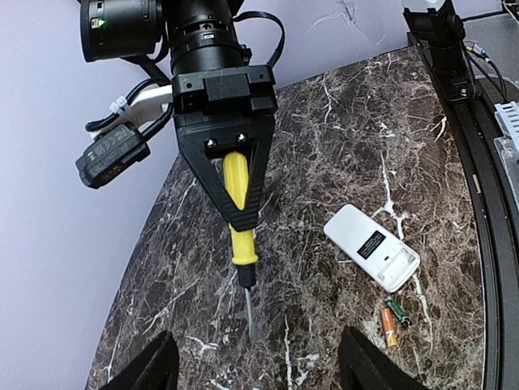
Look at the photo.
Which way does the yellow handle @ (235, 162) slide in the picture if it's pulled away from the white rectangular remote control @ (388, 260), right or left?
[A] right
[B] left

[B]

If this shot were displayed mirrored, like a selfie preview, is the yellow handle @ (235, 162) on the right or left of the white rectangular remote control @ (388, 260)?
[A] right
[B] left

[A]

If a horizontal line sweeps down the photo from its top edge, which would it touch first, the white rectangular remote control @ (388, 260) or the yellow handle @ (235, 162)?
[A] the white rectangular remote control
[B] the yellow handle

[B]

